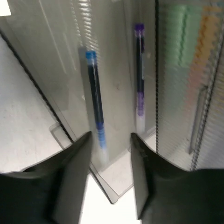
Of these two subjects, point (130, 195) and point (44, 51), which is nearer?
point (44, 51)

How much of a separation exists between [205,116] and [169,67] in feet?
0.156

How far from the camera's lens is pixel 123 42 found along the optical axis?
0.623 feet

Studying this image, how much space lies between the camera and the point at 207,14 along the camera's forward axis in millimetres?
102

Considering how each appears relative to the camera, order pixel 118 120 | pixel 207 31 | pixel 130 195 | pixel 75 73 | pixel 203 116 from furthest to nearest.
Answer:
pixel 130 195 > pixel 118 120 > pixel 75 73 > pixel 203 116 > pixel 207 31

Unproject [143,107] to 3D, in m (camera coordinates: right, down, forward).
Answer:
(0.043, -0.006, 0.247)

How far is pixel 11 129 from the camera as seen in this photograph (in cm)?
16.8

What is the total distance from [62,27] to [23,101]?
72 mm

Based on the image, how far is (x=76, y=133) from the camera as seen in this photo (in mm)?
214

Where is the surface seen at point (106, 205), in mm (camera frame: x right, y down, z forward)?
(-11, 172, 334)

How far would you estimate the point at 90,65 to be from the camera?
0.176 metres

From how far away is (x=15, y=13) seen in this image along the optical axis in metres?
0.132

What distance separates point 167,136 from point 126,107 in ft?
0.232

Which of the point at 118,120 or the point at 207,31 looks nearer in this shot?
the point at 207,31

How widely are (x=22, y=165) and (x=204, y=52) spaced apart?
0.194 metres

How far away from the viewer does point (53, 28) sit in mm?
150

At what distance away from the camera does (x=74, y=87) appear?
0.606 feet
